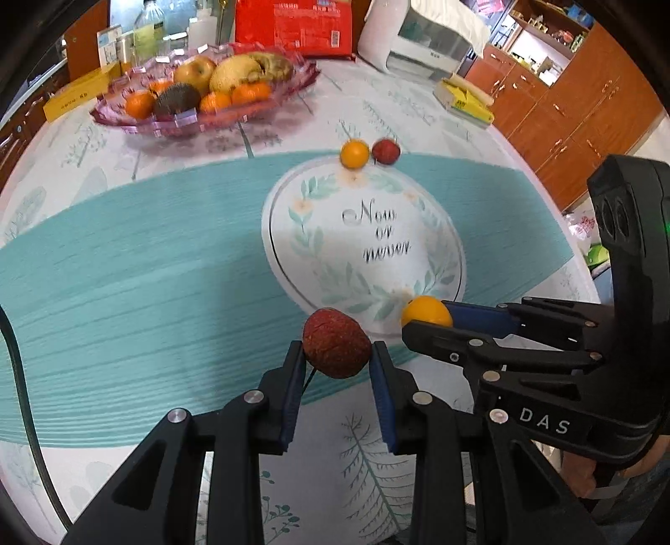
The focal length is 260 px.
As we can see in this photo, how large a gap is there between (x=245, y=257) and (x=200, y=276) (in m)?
0.037

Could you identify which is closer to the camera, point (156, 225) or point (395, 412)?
point (395, 412)

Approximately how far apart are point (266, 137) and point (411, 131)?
9.17 inches

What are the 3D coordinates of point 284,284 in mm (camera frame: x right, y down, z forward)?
(-36, 0, 186)

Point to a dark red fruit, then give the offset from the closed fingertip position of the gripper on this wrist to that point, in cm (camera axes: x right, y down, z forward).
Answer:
(337, 349), offset (0.2, -0.6, -1.7)

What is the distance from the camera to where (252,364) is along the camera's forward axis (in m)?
0.157

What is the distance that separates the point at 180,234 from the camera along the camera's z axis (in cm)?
17.9

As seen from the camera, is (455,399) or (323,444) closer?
(323,444)

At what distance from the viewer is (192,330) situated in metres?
0.154

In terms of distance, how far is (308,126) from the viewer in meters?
0.277

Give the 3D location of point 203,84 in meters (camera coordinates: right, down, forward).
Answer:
(-0.165, -0.254, 0.223)

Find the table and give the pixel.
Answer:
[125, 273]

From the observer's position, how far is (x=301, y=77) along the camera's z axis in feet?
0.759

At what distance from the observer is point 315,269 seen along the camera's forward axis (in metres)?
0.197

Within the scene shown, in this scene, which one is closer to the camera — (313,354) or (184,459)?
(184,459)

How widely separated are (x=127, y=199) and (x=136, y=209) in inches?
0.81

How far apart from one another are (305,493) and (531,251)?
41.2 cm

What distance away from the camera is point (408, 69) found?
457 mm

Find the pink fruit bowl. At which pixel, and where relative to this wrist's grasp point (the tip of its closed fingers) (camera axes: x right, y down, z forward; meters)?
[201,105], offset (-0.144, -0.230, 0.072)

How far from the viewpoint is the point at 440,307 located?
0.152 metres
